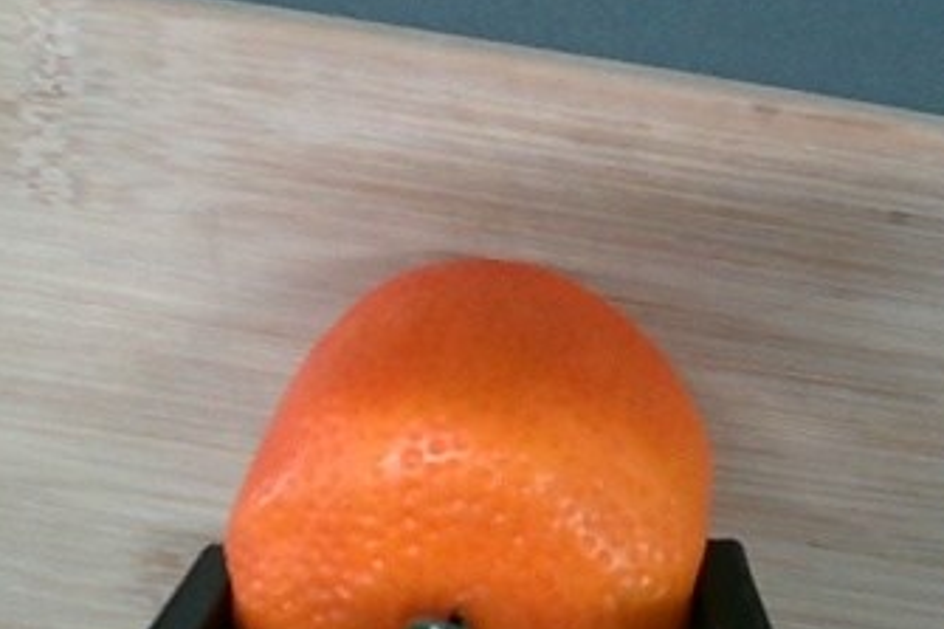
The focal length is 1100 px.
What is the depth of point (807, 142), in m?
0.17
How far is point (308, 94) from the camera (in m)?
0.17
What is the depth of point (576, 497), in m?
0.13
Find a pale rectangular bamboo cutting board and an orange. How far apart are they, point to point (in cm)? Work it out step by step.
Pale rectangular bamboo cutting board: pixel (1, 243), depth ≈ 17.9 cm
Orange: pixel (469, 517), depth ≈ 12.9 cm
Offset in the image plane ≈ 8.7 cm
Depth offset = 17.9 - 12.9 = 5.0 cm
Distance = sqrt(offset in the image plane^2 + depth offset^2) = sqrt(8.7^2 + 5.0^2) = 10.0 cm
